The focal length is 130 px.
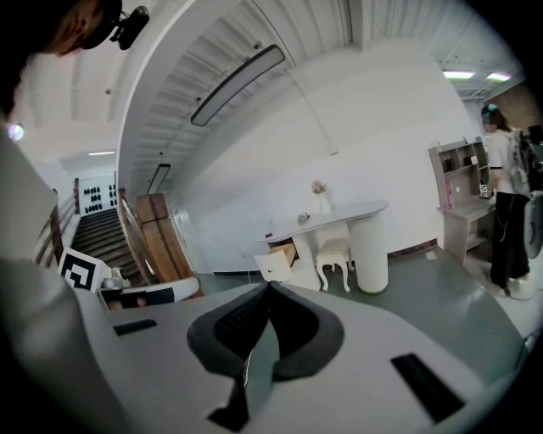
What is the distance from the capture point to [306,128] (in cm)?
119.3

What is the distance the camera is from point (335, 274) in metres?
1.331

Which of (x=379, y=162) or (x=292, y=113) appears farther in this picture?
(x=292, y=113)

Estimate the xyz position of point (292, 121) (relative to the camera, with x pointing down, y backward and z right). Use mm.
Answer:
(-1116, -1238, 252)

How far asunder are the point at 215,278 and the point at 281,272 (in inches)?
92.38

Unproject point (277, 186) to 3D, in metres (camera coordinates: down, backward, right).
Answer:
(-0.399, -1.531, 0.084)

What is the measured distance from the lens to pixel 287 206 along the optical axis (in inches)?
60.36

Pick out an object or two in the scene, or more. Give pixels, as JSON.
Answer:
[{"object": "person", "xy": [507, 211]}]

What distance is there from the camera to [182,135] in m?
1.566

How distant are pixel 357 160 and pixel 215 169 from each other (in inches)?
77.72

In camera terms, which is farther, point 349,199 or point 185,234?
point 185,234

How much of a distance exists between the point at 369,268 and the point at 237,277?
2.117 metres

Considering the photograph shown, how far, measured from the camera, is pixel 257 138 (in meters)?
1.478

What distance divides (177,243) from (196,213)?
2153mm

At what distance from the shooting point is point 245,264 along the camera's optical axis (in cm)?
214.0

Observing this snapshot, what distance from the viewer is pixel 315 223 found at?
96.4 centimetres

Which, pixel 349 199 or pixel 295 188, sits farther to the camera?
pixel 295 188

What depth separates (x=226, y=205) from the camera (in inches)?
78.89
